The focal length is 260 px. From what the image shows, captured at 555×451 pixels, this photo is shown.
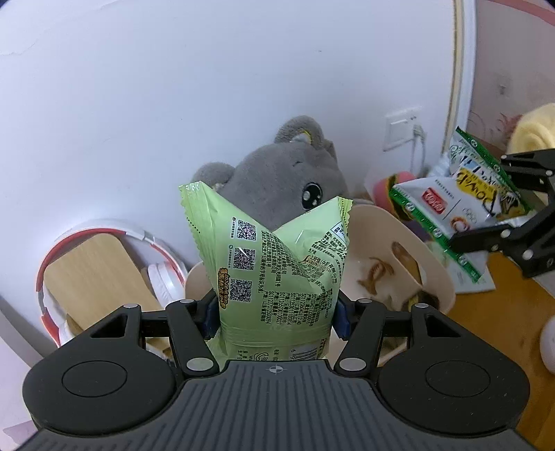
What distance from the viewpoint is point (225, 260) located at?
9.6 cm

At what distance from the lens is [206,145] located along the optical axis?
31.3cm

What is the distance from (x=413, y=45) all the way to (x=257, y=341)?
638mm

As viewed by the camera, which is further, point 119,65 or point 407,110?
point 407,110

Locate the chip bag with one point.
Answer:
(447, 208)

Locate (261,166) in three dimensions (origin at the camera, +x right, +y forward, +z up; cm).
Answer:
(-3.2, 32.4, 9.2)

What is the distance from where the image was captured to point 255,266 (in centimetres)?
9.7

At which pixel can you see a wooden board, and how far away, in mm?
(90, 271), 253 mm

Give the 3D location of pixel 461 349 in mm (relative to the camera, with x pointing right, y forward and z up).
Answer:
(53, 60, -34)

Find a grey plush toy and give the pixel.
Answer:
(284, 180)

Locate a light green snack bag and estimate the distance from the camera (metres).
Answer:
(274,264), 0.100 metres

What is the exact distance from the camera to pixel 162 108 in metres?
0.263

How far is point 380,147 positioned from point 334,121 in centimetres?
16.1

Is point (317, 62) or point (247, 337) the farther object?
point (317, 62)

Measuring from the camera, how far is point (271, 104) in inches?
13.17

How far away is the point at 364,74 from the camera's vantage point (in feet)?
1.281

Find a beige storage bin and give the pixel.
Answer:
[437,277]

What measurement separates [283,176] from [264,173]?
26mm

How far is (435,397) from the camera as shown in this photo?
4.5 cm

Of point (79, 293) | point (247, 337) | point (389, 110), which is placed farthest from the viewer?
point (389, 110)

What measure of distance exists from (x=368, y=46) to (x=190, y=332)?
507 mm

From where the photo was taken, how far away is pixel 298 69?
32.5cm
